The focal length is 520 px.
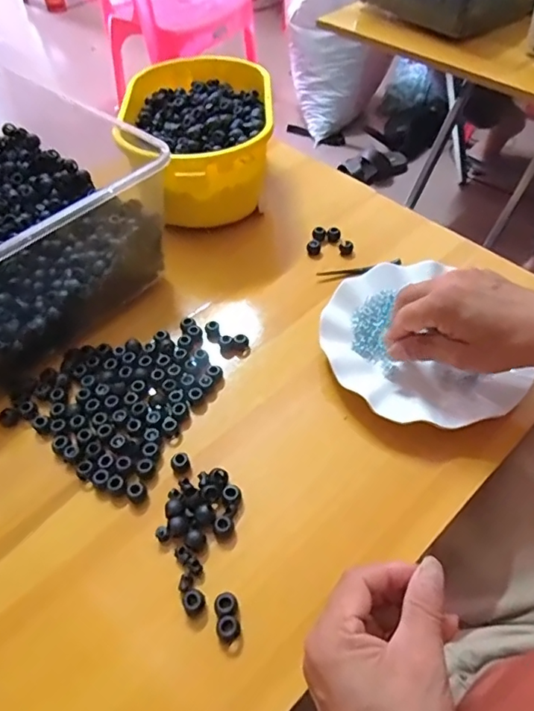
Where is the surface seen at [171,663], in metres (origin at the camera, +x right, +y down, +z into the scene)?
(-0.068, 0.221, 0.372)

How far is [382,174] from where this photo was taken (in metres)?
1.54

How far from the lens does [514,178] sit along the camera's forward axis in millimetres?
1476

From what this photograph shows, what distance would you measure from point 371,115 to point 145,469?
171.0cm

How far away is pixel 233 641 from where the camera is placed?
0.33 meters

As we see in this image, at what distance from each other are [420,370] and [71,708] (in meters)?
0.36

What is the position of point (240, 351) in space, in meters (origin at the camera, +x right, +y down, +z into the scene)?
(-0.025, -0.004, 0.489)

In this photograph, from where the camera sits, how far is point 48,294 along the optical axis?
1.589ft

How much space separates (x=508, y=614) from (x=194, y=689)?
248 mm

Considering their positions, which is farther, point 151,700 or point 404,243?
point 404,243

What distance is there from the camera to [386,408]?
41.8 cm

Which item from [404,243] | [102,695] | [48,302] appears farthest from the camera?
[404,243]

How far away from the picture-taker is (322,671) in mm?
270

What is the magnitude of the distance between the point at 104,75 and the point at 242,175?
2.01 meters

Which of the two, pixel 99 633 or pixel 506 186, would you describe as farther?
pixel 506 186

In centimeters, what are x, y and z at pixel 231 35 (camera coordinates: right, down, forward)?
(-11.2, -101.1, 164.2)

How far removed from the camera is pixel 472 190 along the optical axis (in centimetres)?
148.5

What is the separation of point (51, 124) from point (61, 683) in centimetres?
239.9

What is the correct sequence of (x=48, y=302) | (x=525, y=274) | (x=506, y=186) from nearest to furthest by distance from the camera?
(x=48, y=302)
(x=525, y=274)
(x=506, y=186)

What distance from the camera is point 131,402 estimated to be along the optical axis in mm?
441

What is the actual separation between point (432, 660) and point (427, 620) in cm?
2.0

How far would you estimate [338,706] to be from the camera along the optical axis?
0.857ft
